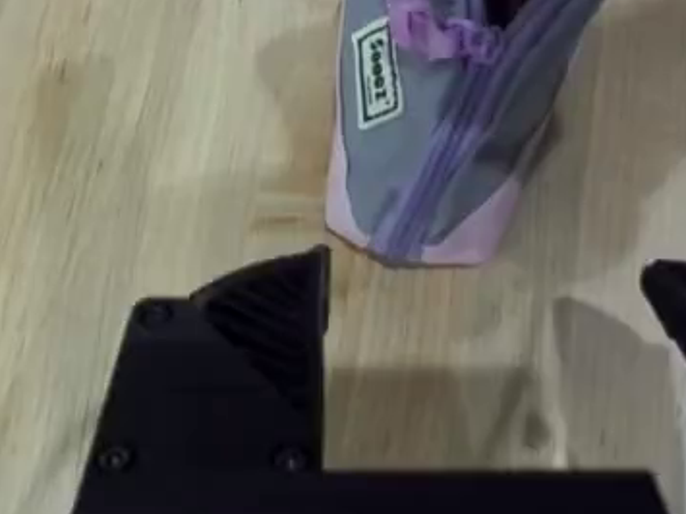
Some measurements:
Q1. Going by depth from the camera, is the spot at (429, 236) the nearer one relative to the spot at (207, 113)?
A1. Yes

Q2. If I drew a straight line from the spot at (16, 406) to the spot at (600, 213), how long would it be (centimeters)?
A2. 25.5 centimetres

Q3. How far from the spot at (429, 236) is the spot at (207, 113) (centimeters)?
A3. 12.0 centimetres

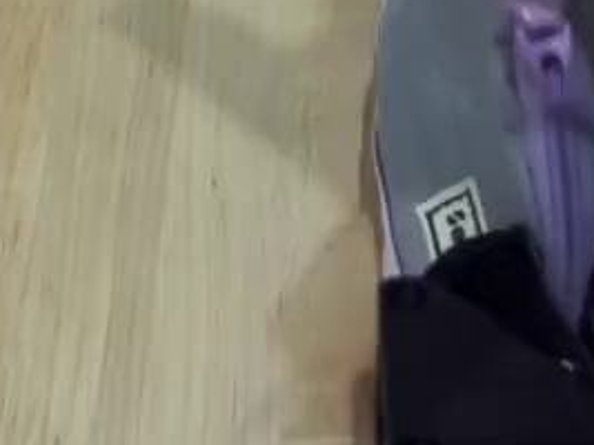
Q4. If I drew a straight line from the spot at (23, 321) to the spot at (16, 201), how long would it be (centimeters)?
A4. 4.5 centimetres

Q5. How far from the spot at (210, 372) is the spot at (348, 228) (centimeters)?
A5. 6.8 centimetres

